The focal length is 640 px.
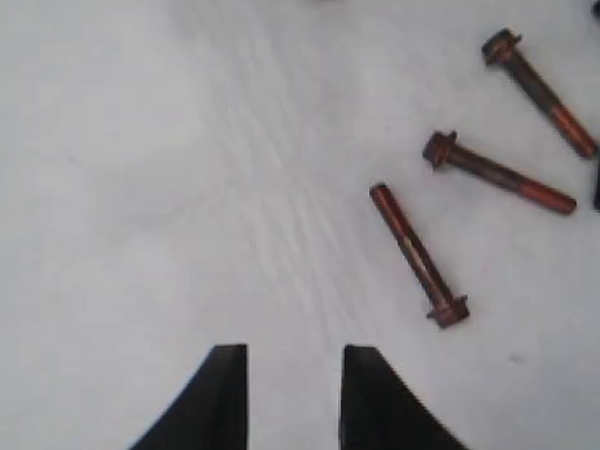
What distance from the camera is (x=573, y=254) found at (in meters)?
0.31

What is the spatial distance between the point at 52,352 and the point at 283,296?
109 mm

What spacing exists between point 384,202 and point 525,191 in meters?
0.07

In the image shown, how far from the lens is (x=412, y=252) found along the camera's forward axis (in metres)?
0.29

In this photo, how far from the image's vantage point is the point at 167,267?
0.30m

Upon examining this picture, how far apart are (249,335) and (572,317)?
0.15 metres

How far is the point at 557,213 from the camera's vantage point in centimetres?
31.0

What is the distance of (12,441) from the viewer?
286mm

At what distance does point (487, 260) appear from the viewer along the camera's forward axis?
12.03 inches

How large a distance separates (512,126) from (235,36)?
5.80 inches

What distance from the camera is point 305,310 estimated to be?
0.983 feet

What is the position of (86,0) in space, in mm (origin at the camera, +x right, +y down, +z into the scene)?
(-112, -117, 335)

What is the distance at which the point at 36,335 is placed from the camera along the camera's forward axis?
29.6cm

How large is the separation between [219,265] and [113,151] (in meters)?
0.08

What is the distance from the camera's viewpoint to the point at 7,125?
31.9 cm

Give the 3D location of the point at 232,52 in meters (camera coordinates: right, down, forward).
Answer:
(-0.035, -0.089, 0.328)

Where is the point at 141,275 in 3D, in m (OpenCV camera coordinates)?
(-0.075, 0.024, 0.303)

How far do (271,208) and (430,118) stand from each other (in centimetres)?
9.2
